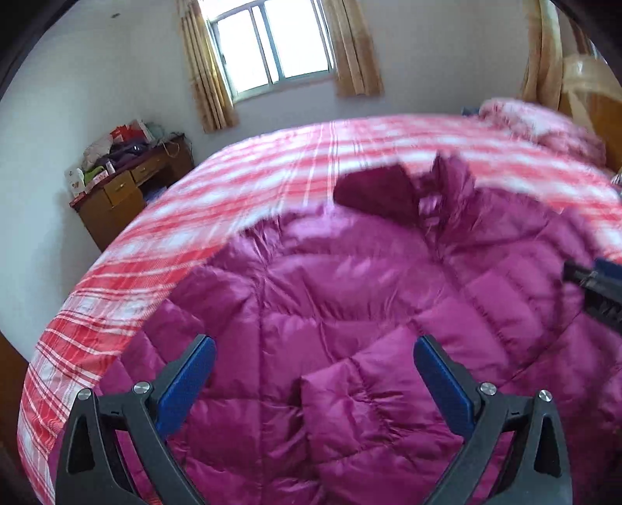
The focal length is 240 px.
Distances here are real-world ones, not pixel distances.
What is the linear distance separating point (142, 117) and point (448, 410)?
298.2 centimetres

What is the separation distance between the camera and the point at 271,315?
162 millimetres

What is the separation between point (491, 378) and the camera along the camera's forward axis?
0.105 meters

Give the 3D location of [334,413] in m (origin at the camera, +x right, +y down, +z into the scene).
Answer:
(0.011, 0.078, 0.111)

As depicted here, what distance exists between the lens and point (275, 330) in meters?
0.154

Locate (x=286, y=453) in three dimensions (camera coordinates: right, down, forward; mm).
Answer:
(-15, 103, 102)

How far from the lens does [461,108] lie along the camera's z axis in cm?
139.0

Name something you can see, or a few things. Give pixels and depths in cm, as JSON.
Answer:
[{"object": "cluttered wooden desk", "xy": [128, 194], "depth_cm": 130.7}, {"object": "magenta quilted puffer jacket", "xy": [350, 295], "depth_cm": 17.2}]

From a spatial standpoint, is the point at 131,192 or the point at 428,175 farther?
the point at 131,192

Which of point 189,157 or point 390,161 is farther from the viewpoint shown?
point 189,157

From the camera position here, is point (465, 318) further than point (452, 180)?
No

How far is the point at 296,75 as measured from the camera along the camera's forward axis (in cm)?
154.5

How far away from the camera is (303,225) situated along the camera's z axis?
0.250 m

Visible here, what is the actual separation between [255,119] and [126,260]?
191.2cm

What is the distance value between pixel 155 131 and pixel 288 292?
8.583 ft

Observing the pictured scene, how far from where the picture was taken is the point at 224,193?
51.1 centimetres

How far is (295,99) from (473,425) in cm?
216.7

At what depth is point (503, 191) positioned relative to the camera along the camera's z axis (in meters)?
0.227
